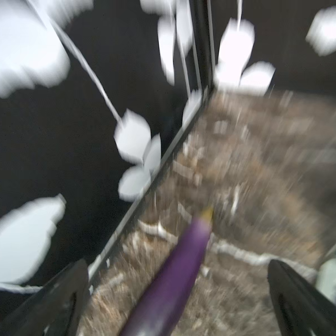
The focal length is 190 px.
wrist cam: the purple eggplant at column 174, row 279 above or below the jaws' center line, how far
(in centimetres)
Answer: Down: 12.9 centimetres
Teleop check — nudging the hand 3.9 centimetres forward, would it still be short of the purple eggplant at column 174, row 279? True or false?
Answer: True
